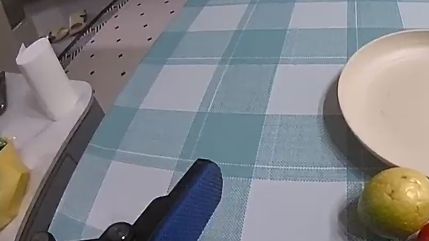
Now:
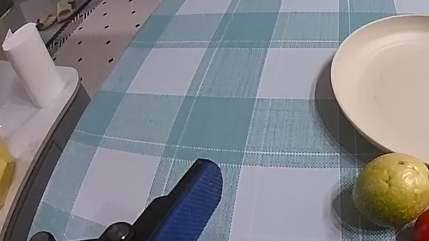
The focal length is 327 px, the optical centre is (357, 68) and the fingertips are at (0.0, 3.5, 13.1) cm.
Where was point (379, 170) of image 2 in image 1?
[383, 184]
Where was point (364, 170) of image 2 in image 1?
[368, 184]
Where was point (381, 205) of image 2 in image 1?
[384, 217]
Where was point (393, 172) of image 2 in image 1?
[396, 186]
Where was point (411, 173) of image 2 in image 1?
[413, 187]
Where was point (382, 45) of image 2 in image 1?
[389, 60]
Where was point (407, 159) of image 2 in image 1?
[410, 173]
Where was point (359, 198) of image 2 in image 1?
[364, 211]
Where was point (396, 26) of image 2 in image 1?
[403, 41]
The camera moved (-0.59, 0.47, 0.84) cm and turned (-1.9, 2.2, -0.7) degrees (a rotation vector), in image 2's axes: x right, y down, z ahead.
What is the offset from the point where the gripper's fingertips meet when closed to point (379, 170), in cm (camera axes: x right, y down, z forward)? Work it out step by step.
In image 1: (383, 184)
Lens distortion: small
Without the rotation = (383, 184) rotated by (1.9, -2.2, 0.7) degrees = (369, 172)
Parallax in x = 369 - 379 = -10 px
Pixels from centre = 369 - 357 = 12 px
Depth = (focal length * move right - pixels from centre * move ahead) / parallax = (327 * (-0.59) - 12 * 0.84) / (-10) = (-192.93 - 10.08) / (-10) = -203.01 / (-10) = 20.3 cm
Right of the camera: about 1.4 cm
Down from the camera: about 6.6 cm
From the fingertips = (right, down, depth) - fingertips = (1.4, 6.6, 20.3) - (0.0, 3.5, 13.1) = (1.4, 3.1, 7.2) cm
Between the fingers? no
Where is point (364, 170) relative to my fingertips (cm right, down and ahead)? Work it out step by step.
In image 1: (368, 184)
Lens distortion: too large to triangulate
Estimated depth: about 21.0 cm
Right of the camera: about 0.4 cm
Down from the camera: about 6.8 cm
From the fingertips = (right, down, depth) - fingertips = (0.4, 6.8, 21.0) - (0.0, 3.5, 13.1) = (0.4, 3.3, 7.9) cm
Between the fingers? no
